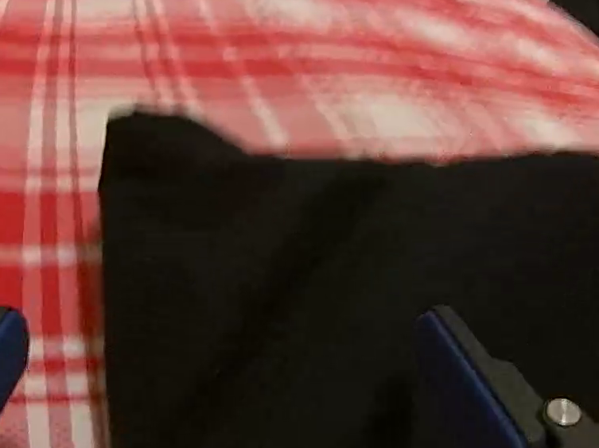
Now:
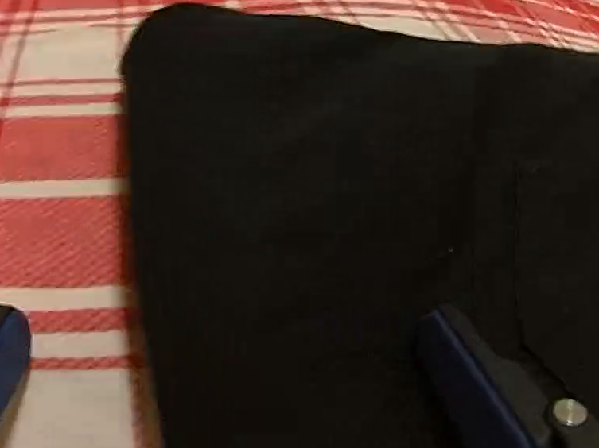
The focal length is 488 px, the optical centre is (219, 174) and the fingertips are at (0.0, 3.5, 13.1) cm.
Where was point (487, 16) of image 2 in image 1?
[449, 96]
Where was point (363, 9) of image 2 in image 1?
[352, 94]
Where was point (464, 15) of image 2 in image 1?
[430, 96]
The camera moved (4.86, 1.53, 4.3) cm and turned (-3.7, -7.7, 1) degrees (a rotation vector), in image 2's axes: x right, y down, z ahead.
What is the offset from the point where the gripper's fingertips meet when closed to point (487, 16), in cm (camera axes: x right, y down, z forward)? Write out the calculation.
Match in image 1: (449, 96)
Lens distortion: too large to triangulate
Estimated depth ≈ 27.0 cm
Right of the camera ≈ 17.4 cm
Down from the camera ≈ -10.3 cm
From the fingertips = (right, down, depth) − fingertips = (17.4, -10.3, 27.0) − (0.0, 3.5, 13.1) = (17.4, -13.8, 13.9) cm
If I closed now, would that point be between the fingertips? no
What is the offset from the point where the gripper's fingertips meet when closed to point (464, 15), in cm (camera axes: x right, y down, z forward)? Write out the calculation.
Match in image 1: (430, 96)
Lens distortion: too large to triangulate
Estimated depth ≈ 26.5 cm
Right of the camera ≈ 15.3 cm
Down from the camera ≈ -10.0 cm
From the fingertips = (right, down, depth) − fingertips = (15.3, -10.0, 26.5) − (0.0, 3.5, 13.1) = (15.3, -13.5, 13.4) cm
If I closed now, would that point be between the fingertips? no
